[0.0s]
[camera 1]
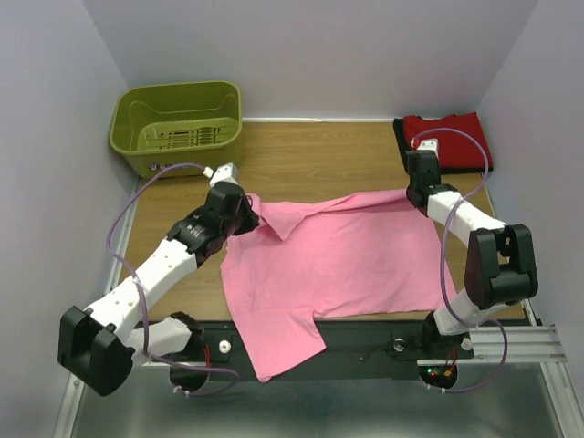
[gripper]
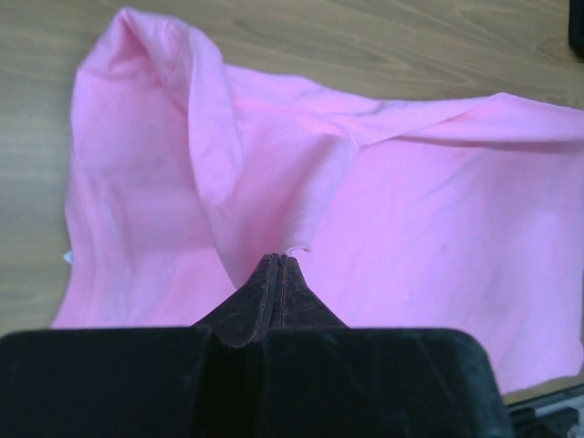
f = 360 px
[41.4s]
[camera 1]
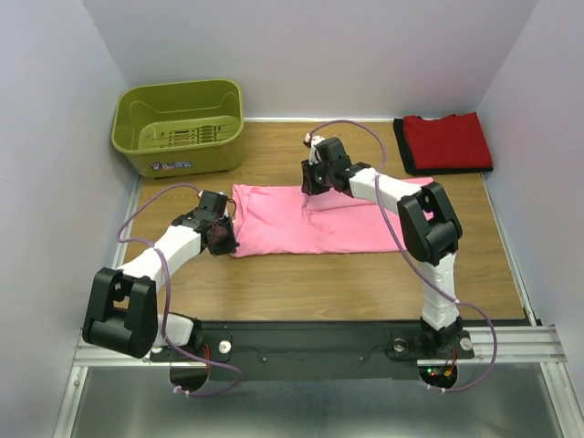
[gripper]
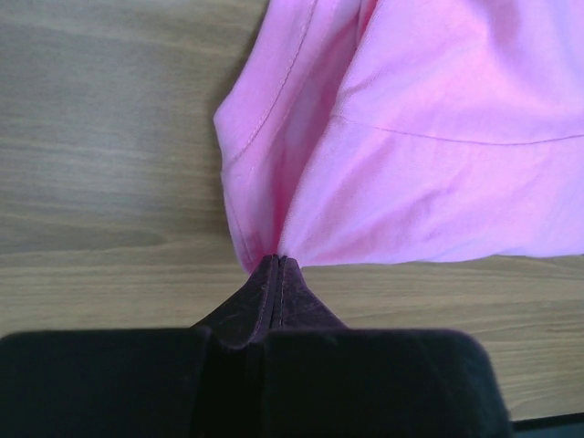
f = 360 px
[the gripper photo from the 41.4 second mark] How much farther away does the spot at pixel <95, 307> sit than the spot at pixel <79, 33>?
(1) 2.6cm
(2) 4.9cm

2

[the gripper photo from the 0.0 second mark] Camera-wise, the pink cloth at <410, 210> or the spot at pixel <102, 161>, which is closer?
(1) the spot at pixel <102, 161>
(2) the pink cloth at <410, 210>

1

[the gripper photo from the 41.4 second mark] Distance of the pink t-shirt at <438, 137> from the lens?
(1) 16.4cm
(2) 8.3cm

1

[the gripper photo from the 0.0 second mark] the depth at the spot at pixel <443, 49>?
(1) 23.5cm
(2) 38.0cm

2

